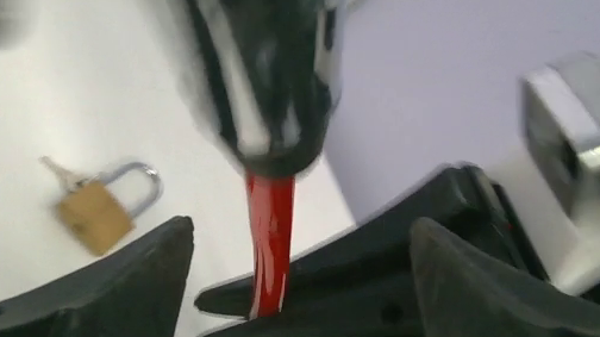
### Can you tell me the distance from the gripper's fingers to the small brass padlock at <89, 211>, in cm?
About 30 cm from the small brass padlock at <89, 211>.

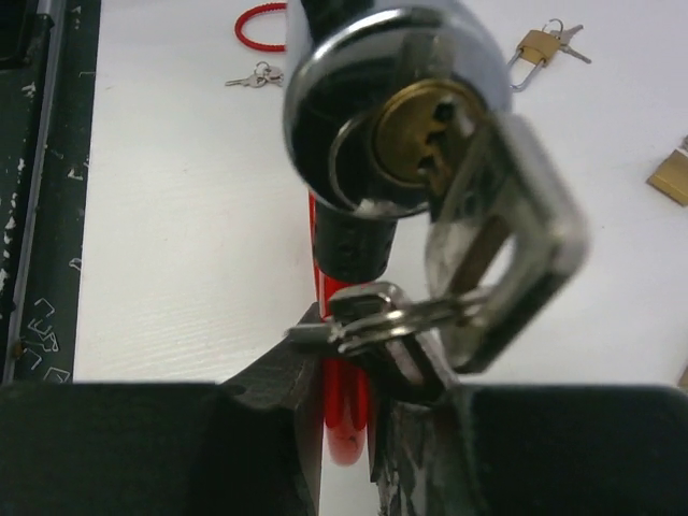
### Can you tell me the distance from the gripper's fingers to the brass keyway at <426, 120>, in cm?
About 9 cm from the brass keyway at <426, 120>.

